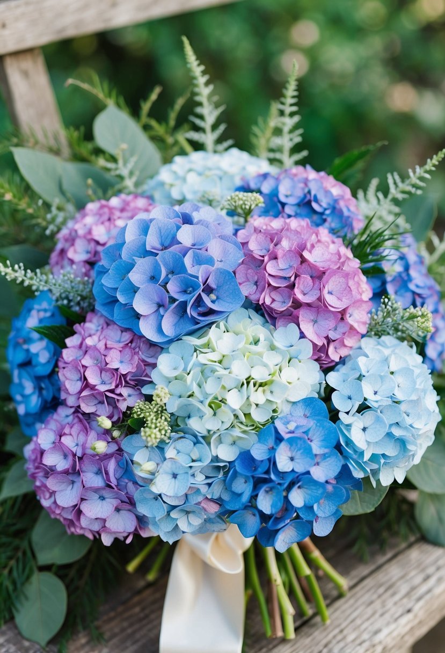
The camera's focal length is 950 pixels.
When the white astilbe sprig at (204,106) and the blue hydrangea at (288,480) are compared by distance to the camera, the closer is the blue hydrangea.
The distance between the lens and the purple hydrangea at (169,272) is 0.851 metres.
From the lens, the pink hydrangea at (305,283) is about 0.861 metres away.
In camera coordinates, the flower stem at (257,588) has a depth of 1.006 metres.
When point (73,12) and the white hydrangea at (235,378) are compared by camera distance, the farther is point (73,12).
The range from the camera to point (265,406) is 0.835 metres.
From the look of it, point (4,239) is 1.168 metres from the camera.
